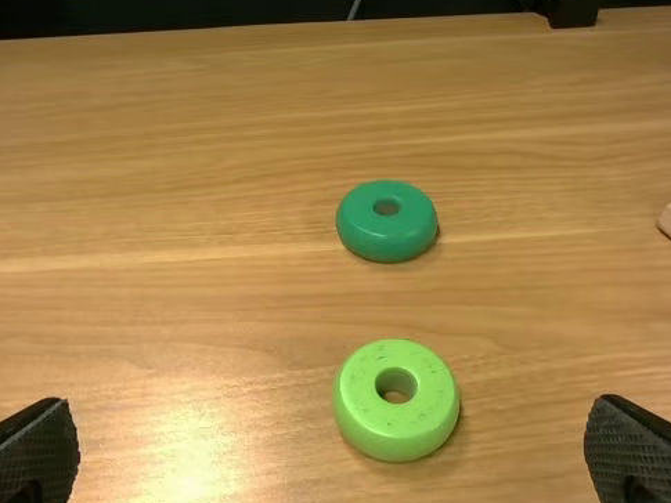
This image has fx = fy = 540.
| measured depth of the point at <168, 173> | 37 cm |
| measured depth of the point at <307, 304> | 28 cm |
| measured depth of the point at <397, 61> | 50 cm |
